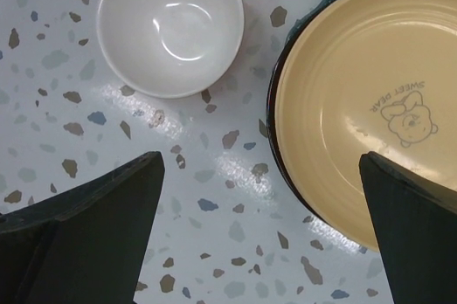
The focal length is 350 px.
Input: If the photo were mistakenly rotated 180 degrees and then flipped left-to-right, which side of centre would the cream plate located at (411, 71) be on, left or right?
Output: right
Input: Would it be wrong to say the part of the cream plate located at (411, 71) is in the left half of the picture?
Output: yes
